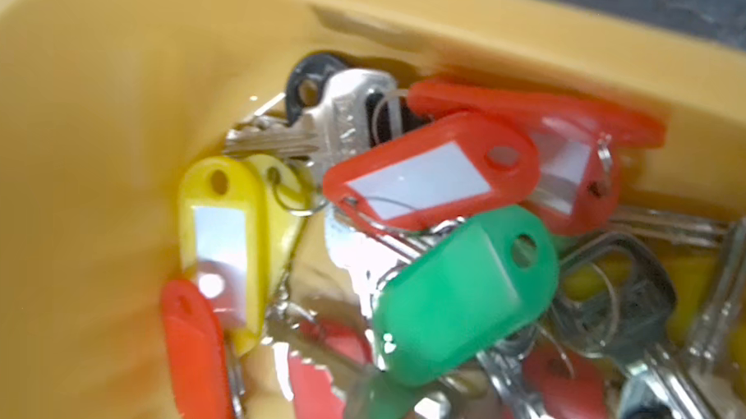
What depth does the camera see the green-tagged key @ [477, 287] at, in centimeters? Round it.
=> 11 centimeters
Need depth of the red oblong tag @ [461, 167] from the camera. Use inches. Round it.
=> 4 inches
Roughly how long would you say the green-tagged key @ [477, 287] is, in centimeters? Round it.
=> 4 centimeters
